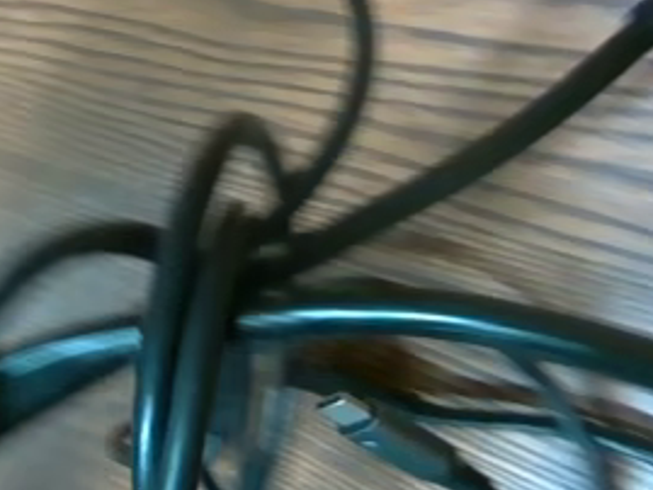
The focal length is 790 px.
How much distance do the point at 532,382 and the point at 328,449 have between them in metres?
0.073

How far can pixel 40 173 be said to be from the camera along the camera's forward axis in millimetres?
292

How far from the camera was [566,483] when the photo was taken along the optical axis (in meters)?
0.192

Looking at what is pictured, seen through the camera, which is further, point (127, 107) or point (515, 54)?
point (127, 107)

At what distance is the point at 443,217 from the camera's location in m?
0.192

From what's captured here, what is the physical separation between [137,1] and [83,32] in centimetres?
3.0

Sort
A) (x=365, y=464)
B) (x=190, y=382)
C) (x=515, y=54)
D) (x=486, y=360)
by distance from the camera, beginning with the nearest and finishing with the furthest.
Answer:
(x=190, y=382) < (x=515, y=54) < (x=486, y=360) < (x=365, y=464)

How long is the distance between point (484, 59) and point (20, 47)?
0.584 feet

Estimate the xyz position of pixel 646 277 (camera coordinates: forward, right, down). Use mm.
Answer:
(168, 61, 7)

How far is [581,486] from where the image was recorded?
0.624ft

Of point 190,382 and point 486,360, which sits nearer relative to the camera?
point 190,382

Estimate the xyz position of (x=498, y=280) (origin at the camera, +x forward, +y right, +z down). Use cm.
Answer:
(18.8, 3.8, 0.8)

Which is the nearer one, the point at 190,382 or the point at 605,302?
the point at 190,382

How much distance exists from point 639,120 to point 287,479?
15.2 cm

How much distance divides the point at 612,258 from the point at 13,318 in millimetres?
262

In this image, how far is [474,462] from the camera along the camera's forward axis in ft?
0.676

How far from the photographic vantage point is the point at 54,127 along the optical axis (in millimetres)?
277

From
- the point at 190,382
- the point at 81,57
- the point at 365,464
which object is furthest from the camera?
the point at 81,57

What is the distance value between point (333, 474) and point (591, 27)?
0.142 metres

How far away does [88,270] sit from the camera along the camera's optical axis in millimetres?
290

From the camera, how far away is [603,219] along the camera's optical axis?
17.0 centimetres

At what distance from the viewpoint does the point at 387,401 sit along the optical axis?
0.210 meters

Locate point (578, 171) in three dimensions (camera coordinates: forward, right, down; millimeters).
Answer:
(170, 49, -14)
